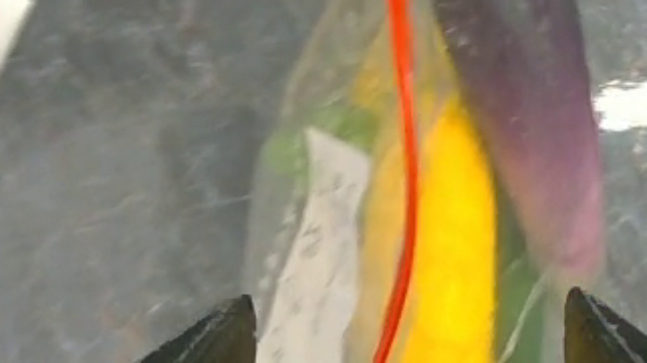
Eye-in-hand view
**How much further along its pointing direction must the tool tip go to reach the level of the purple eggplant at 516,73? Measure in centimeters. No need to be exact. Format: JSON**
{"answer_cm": 12}

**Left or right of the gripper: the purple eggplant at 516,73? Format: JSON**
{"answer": "right"}

